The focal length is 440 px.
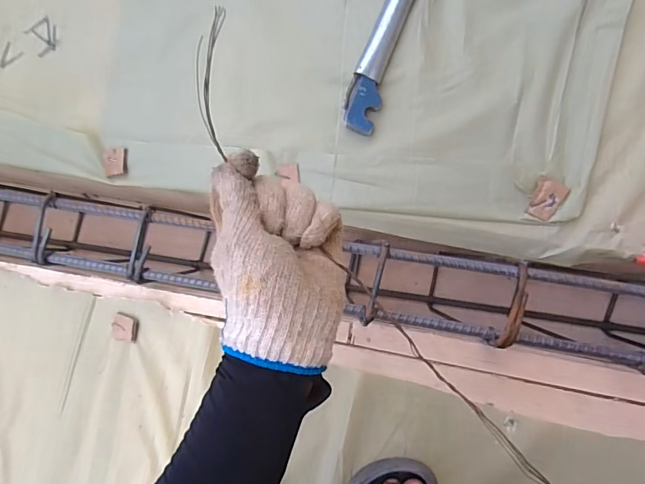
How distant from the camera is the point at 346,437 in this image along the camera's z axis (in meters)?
0.530

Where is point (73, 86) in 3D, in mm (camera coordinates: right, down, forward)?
(-358, -224, 623)

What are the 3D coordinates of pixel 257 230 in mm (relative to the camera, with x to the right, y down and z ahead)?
(-42, -7, 281)

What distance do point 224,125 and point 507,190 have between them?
36.7 cm

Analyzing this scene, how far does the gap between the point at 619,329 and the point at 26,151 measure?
0.965 meters

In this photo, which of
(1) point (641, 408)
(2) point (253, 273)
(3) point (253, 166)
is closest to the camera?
(2) point (253, 273)

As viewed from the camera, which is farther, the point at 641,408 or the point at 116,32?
the point at 116,32

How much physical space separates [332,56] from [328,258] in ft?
1.187

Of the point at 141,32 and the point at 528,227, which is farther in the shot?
the point at 141,32

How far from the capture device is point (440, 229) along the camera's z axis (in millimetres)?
552

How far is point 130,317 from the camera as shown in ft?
1.884

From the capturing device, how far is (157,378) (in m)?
0.565

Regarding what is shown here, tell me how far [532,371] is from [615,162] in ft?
0.871

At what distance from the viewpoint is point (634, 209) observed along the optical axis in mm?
532

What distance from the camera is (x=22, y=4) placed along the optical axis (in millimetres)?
632

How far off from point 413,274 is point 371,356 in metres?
0.278

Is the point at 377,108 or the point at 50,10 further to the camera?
the point at 50,10

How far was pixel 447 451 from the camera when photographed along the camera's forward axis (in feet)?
1.742

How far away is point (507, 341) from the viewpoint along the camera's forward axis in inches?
18.67

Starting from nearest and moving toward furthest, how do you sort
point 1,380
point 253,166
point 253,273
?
point 253,273 < point 253,166 < point 1,380

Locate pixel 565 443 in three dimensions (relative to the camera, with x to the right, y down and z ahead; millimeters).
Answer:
(278, 232, 508)

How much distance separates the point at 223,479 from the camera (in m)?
0.281

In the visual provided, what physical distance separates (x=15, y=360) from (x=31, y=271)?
127mm
